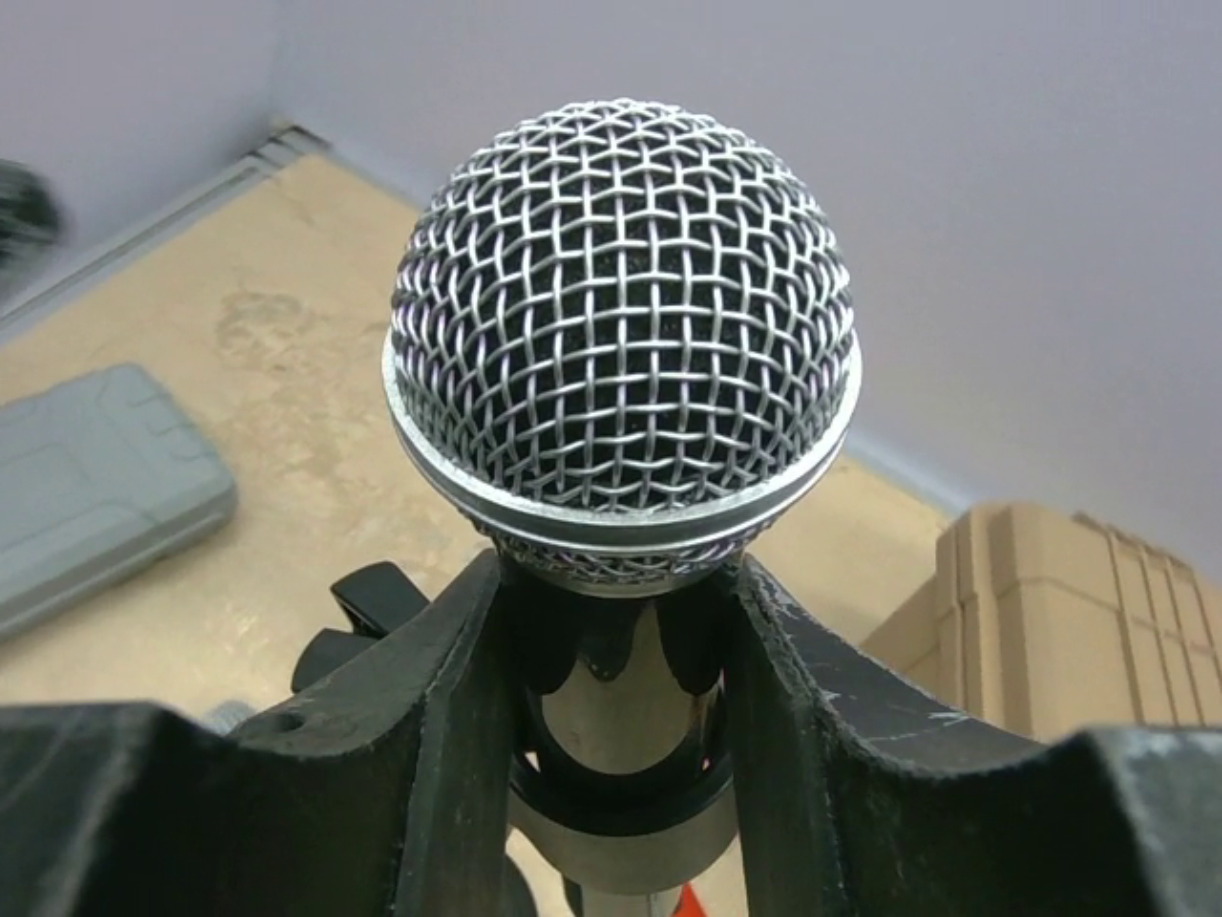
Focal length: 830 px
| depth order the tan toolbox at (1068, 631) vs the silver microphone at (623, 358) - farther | tan toolbox |
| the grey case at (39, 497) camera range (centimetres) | 44.6 |
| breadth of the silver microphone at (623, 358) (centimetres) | 5.2 |
